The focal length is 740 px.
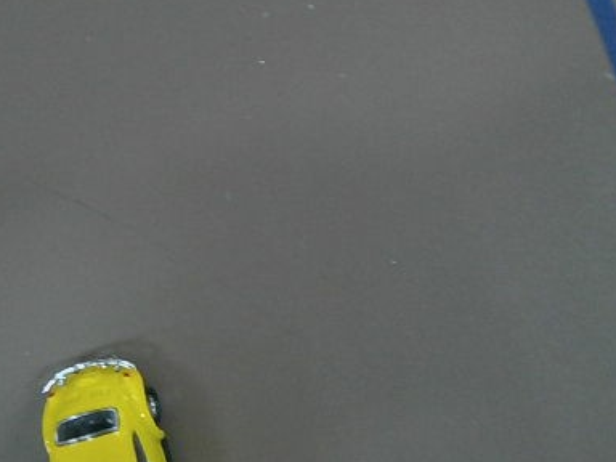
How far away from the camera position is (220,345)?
0.929ft

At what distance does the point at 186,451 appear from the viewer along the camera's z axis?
0.929ft

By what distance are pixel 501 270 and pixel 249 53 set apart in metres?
0.126

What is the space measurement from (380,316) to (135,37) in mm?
145

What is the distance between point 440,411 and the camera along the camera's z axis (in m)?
0.279

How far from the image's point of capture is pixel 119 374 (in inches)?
10.91

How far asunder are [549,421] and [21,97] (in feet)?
0.786

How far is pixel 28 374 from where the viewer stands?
28.6cm

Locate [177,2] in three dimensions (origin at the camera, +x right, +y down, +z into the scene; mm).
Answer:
(-51, -89, 292)

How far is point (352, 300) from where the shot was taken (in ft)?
0.927

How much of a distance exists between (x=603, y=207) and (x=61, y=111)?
0.210 metres

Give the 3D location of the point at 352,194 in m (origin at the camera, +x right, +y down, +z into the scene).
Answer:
(0.016, -0.014, 0.285)

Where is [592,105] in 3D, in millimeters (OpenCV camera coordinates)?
(103, -45, 283)

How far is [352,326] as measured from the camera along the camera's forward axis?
0.925 ft

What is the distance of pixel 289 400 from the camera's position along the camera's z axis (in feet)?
0.923

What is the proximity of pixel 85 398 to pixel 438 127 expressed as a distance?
167 millimetres

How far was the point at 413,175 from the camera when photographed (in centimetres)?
28.4

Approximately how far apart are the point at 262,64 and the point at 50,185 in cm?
9.6
